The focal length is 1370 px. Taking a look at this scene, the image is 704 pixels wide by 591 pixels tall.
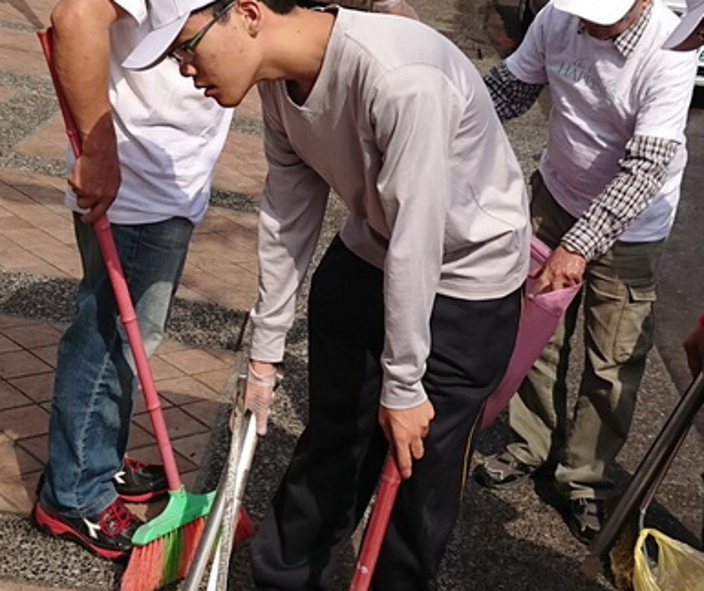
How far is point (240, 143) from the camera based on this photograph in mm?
7883

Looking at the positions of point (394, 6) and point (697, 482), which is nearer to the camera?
point (394, 6)

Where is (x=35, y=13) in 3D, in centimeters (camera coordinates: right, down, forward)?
(-228, -204, 1000)

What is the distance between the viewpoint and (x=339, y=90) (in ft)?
8.44

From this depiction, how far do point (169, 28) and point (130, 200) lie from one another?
913 mm

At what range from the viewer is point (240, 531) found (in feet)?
12.0

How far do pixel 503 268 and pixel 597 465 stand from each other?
5.16 ft

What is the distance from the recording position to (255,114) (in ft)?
28.8

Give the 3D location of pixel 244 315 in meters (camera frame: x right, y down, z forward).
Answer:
(-0.42, 0.08, 5.33)

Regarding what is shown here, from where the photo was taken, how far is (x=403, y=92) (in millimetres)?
2476

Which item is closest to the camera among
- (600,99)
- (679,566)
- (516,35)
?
(679,566)

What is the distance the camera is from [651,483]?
11.1 ft

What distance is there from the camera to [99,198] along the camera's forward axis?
311 cm

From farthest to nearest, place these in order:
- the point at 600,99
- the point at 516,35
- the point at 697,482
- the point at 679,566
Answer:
the point at 516,35, the point at 697,482, the point at 600,99, the point at 679,566

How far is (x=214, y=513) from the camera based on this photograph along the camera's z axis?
279 cm

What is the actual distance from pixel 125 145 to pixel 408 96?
3.33 ft

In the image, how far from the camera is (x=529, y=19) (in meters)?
13.7

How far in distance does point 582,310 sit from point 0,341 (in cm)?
195

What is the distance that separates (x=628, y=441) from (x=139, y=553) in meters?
2.20

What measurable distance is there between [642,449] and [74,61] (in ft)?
8.97

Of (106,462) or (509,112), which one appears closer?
(106,462)

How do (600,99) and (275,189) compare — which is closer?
(275,189)

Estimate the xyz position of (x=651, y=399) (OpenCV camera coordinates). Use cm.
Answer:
(118, 41, 534)
